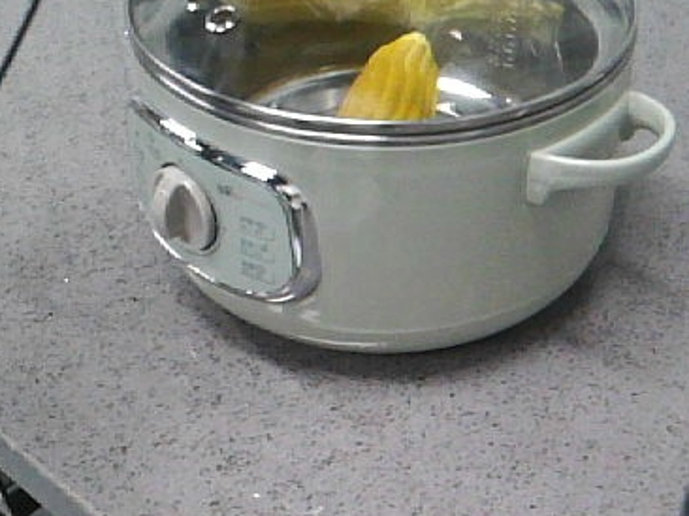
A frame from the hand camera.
Query: Sweeping the gripper from the image's right edge toward its left edge, which object does it meet first, the bright yellow corn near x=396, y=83 or the knob?
Result: The bright yellow corn
Query: If a sideways scanning beam hits the knob after the bright yellow corn, is it travelling toward the left or right?
Result: Left
Query: For a loop over y counting down from height-1 in top-left-origin pixel coordinates, which is reached first, the knob or the bright yellow corn?
Result: The knob
